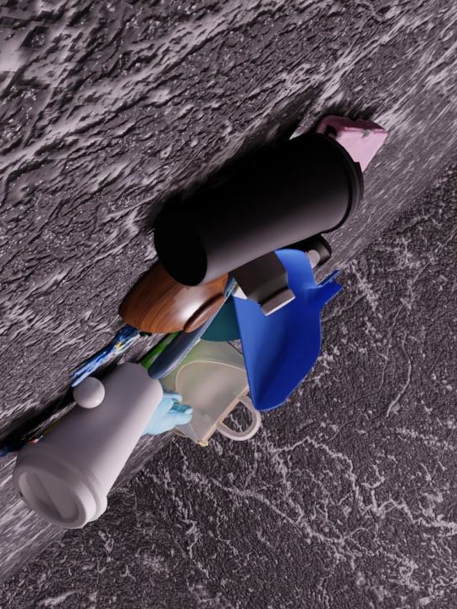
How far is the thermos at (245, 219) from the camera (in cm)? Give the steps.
Edge pixels: (155, 251), (359, 166)
Physical span across the view: about 21.5 cm
Span in the image = sqrt((359 - 155)^2 + (251 - 166)^2) = 221 px
Focal length: about 780 px
Distance = focal length * physical span / span in the image = 780 * 21.5 / 221 = 75.9 cm
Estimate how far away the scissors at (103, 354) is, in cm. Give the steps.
Edge pixels: (70, 387), (135, 328)
Physical span across the view: about 11.0 cm
Span in the image = sqrt((135 - 70)^2 + (387 - 328)^2) = 88 px
Distance = focal length * physical span / span in the image = 780 * 11.0 / 88 = 97.5 cm
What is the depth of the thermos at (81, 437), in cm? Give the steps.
Edge pixels: (28, 506), (162, 388)
Physical span across the view: about 24.0 cm
Span in the image = sqrt((162 - 28)^2 + (506 - 388)^2) = 179 px
Distance = focal length * physical span / span in the image = 780 * 24.0 / 179 = 104.6 cm
